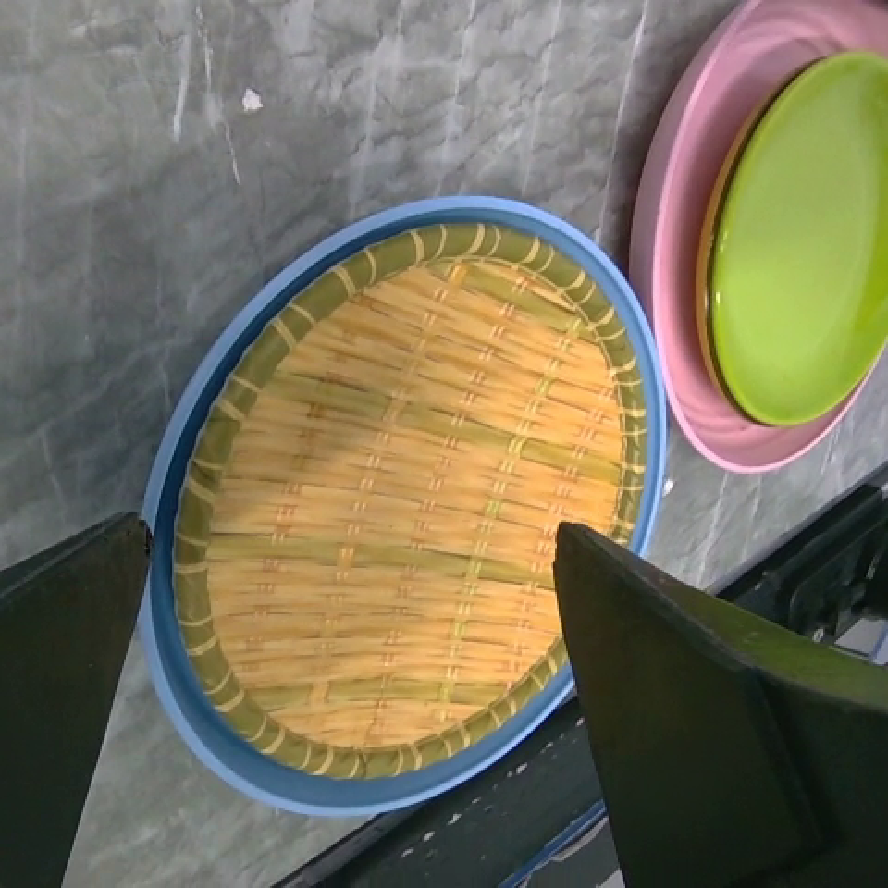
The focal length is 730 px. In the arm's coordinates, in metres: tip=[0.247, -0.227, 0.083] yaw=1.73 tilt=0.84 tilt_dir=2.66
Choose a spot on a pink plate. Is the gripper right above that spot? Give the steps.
Pink plate: at (770, 37)
Going straight down, the gripper lands at: (251, 477)
Offset right in the picture ≈ 0.215 m
Offset up in the picture ≈ 0.140 m
Picture right, in the arm's axes = (cos(yaw), sin(yaw)) = (cos(1.73), sin(1.73)) = (-0.159, 0.987)
Picture up, in the arm's axes = (-sin(yaw), cos(yaw)) = (-0.987, -0.159)
Move = offset right * picture right + offset up * picture up = 0.215 * (-0.159, 0.987) + 0.140 * (-0.987, -0.159) = (-0.172, 0.190) m
Target = tip + move = (0.247, -0.227) + (-0.172, 0.190) = (0.075, -0.037) m
Distance to move = sqrt((-0.172)^2 + 0.190^2) = 0.256 m
Lined up (within 0.02 m)? 0.256 >= 0.02, so no
